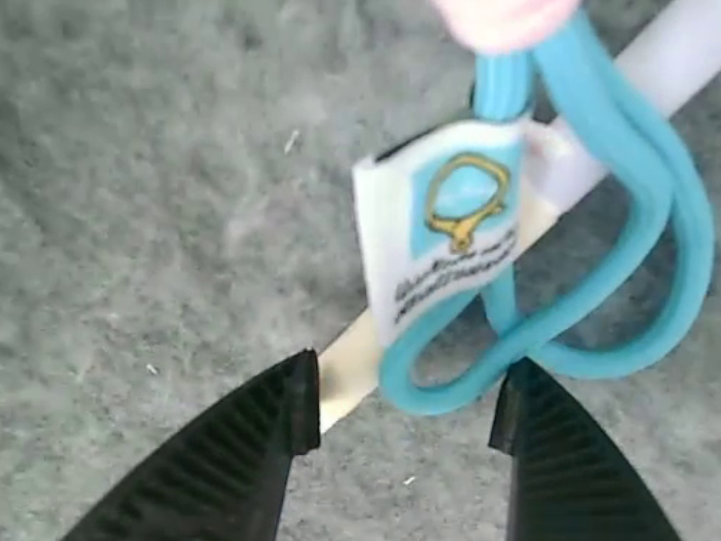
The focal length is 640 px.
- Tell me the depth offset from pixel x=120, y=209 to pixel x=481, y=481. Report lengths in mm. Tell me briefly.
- Pixel x=481, y=481 is more remote from the camera than pixel x=120, y=209 by 29 millimetres.
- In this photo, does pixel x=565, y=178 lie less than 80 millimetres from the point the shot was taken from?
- No
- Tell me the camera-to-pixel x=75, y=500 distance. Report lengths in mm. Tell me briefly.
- The depth of pixel x=75, y=500 is 155 millimetres.
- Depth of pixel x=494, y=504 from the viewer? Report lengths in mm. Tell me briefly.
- In this image, the depth of pixel x=494, y=504 is roughly 151 millimetres.
